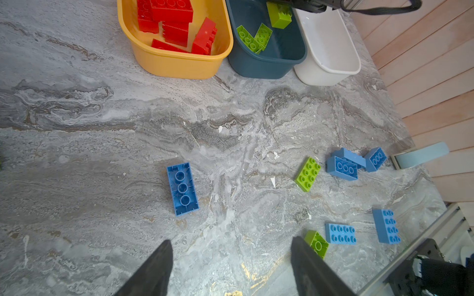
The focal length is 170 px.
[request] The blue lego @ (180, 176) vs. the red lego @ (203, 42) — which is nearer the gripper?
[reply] blue lego
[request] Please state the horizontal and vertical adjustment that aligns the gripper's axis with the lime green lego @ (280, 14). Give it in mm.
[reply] right by 86, then up by 158
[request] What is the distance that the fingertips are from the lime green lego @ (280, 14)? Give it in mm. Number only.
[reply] 357
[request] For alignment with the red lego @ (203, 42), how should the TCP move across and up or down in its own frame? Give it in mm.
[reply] left by 47, then up by 113
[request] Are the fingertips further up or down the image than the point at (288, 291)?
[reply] up
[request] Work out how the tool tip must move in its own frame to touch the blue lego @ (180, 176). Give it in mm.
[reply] left by 74, then down by 48, then forward by 132
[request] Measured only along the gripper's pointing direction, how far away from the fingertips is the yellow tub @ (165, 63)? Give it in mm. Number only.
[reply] 211
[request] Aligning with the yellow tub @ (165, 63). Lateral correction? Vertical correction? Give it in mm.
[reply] left by 99, then up by 86
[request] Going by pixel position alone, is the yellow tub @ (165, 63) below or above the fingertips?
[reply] above
